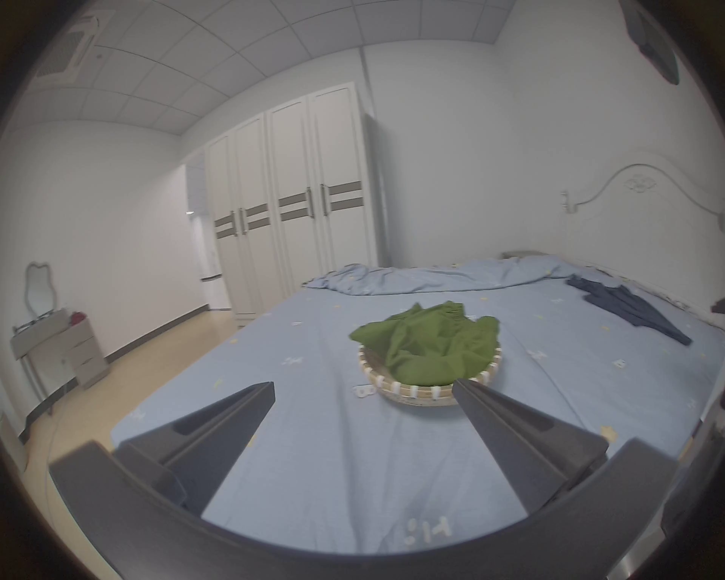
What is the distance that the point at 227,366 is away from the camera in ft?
1.512

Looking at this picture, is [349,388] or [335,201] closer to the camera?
[349,388]

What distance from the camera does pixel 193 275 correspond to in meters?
2.499

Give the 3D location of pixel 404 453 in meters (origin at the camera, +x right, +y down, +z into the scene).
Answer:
(0.059, 0.229, 0.220)

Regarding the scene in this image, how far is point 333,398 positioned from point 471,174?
2.065 meters

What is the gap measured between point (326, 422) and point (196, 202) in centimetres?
367.5

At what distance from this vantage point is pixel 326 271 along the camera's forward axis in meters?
1.529

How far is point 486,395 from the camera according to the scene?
70mm

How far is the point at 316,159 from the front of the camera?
1284 millimetres

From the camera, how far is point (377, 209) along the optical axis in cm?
163.5

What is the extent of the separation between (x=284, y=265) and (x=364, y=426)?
152.3 cm

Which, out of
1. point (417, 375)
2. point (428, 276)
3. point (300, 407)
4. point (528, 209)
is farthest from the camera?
point (528, 209)

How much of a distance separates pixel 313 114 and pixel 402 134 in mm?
857

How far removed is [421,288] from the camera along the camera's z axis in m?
0.885

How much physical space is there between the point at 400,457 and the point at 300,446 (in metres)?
0.150

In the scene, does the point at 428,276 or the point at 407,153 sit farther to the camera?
the point at 407,153

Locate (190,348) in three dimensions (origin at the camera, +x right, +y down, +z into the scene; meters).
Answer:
(-1.817, 0.621, 1.596)

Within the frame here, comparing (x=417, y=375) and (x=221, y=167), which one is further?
(x=221, y=167)

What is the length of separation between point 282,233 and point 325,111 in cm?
103.4

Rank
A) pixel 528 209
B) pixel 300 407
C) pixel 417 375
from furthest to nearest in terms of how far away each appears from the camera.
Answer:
pixel 528 209 → pixel 300 407 → pixel 417 375

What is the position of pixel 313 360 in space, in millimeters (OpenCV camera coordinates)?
(-124, 180, 473)

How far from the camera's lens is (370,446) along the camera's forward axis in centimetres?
23.9

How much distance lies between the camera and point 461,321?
15.53 inches
